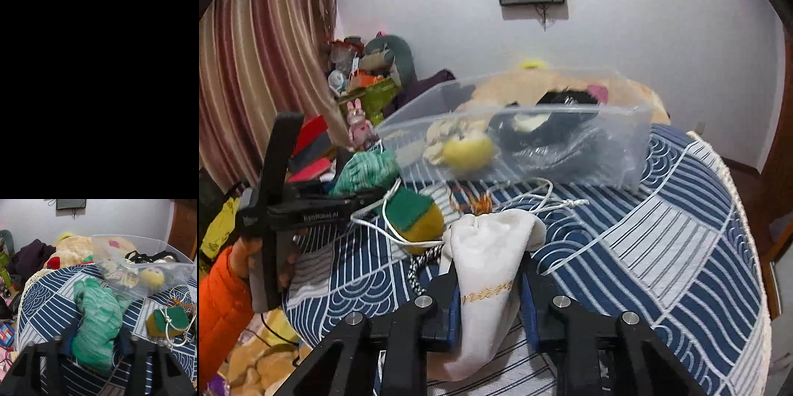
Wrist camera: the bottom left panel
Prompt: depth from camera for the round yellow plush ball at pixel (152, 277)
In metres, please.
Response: About 0.111 m.

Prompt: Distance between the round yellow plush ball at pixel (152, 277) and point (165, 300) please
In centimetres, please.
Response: About 7.9 cm.

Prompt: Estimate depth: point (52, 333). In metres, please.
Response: About 0.112 m.

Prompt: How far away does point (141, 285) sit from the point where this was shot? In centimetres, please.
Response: About 11.7 cm.

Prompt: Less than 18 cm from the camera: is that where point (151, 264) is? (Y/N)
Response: Y.

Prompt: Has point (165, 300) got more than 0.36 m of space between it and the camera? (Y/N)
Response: N.

